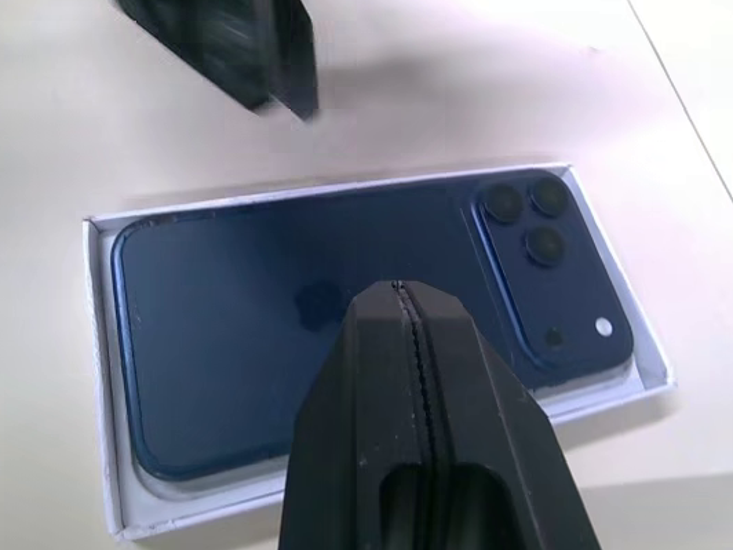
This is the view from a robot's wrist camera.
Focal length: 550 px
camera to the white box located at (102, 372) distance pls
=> Roughly 0.145 m.
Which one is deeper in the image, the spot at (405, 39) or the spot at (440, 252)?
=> The spot at (405, 39).
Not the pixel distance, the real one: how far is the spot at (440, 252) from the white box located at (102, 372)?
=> Roughly 0.110 m.
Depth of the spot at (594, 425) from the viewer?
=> Roughly 0.190 m.
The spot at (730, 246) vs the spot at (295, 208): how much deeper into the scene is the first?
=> Roughly 0.067 m.
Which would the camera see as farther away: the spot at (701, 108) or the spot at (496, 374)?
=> The spot at (701, 108).
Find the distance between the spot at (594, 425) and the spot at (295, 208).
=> Roughly 0.126 m.
